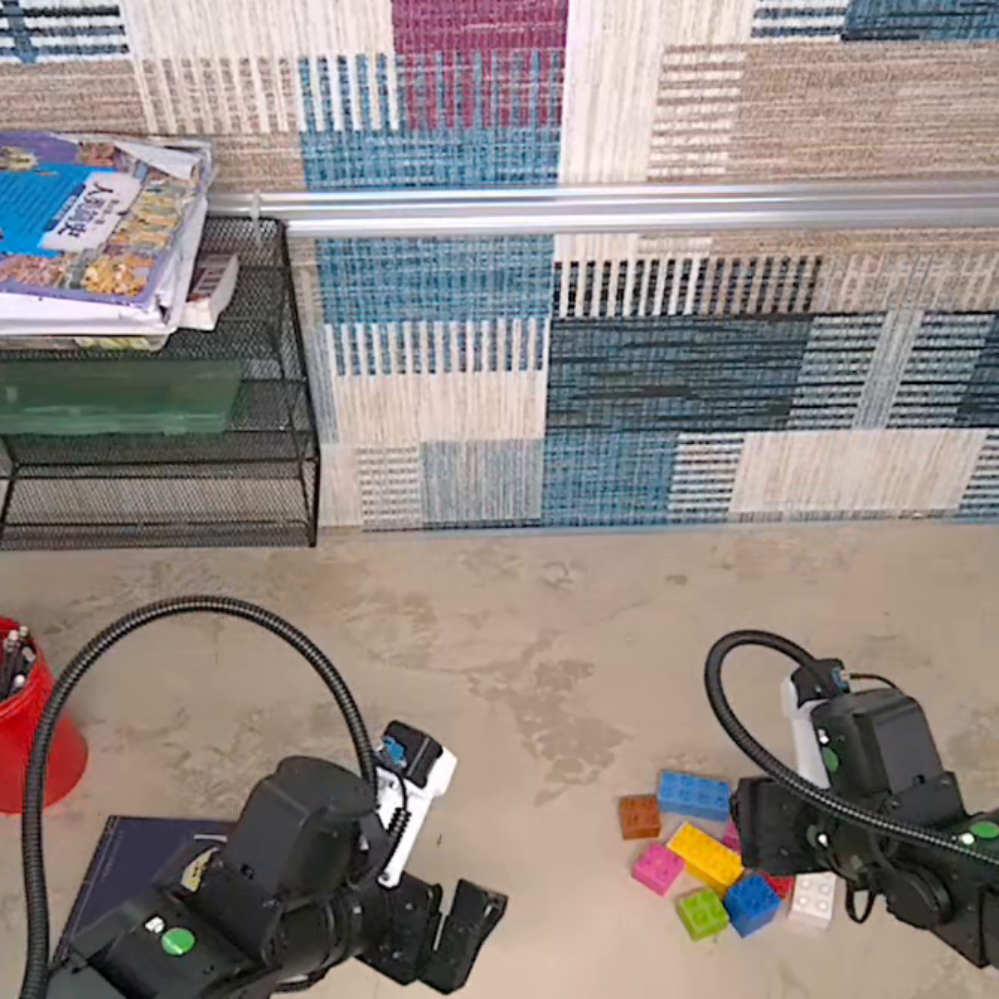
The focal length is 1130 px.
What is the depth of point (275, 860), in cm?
57.7
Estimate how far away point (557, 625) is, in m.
1.170
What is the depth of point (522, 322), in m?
1.080
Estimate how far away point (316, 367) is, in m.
1.111
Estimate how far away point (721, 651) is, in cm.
70.8
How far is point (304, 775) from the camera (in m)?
0.611
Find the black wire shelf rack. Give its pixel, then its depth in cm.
(208, 429), 96.2 cm
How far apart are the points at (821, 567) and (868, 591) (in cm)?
5.5
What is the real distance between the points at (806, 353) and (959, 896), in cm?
66.4
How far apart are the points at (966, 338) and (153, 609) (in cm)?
85.9
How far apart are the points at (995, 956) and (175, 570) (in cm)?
88.4
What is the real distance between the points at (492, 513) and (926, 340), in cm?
47.0
